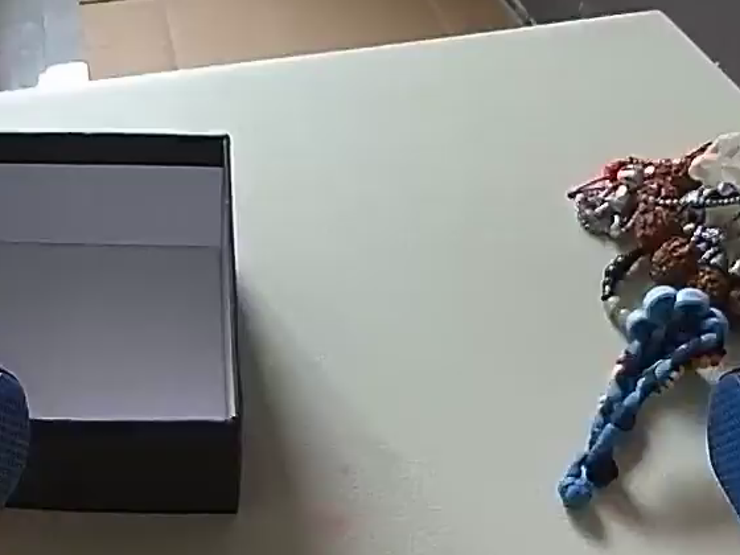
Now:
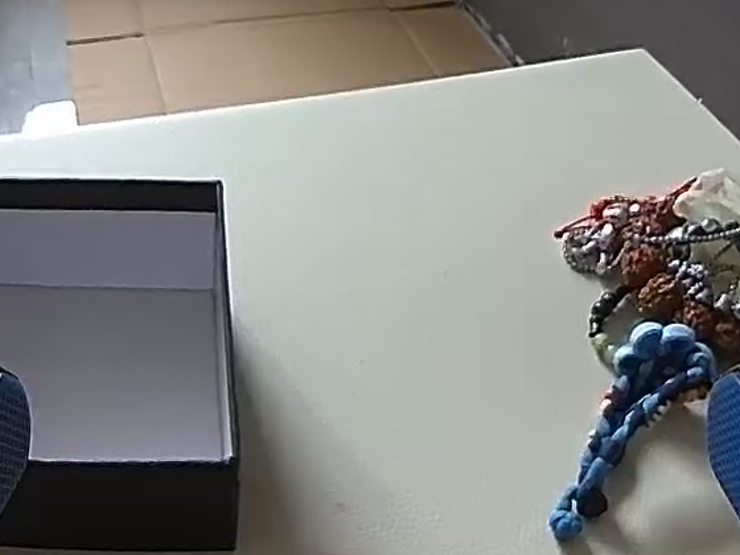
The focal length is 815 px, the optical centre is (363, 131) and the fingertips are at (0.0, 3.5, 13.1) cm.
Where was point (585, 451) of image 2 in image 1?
[596, 416]
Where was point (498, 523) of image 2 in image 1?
[506, 488]
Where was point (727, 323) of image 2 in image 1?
out of view
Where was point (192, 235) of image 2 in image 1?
[198, 191]
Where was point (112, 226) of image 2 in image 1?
[117, 180]
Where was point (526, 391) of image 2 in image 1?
[537, 353]
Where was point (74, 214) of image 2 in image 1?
[79, 168]
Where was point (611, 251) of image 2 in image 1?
[624, 213]
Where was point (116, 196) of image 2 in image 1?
[121, 150]
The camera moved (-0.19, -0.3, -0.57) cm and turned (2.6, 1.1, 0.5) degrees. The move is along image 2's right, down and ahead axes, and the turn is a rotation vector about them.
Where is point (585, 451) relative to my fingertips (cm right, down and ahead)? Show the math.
Same point in image 1: (596, 416)
Lens distortion: too large to triangulate
Depth ≈ 27.2 cm
Right of the camera ≈ 8.1 cm
Down from the camera ≈ 11.6 cm
Offset = (right, down, depth) − fingertips = (8.1, 11.6, 27.2) − (0.0, 3.5, 13.1) = (8.1, 8.1, 14.1) cm
Between the fingers? no
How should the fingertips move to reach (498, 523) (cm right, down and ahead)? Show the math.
Same point in image 1: (506, 488)
Lens distortion: too large to triangulate
Depth ≈ 25.1 cm
Right of the camera ≈ 4.6 cm
Down from the camera ≈ 13.3 cm
Offset = (right, down, depth) − fingertips = (4.6, 13.3, 25.1) − (0.0, 3.5, 13.1) = (4.6, 9.8, 12.0) cm
Between the fingers? no
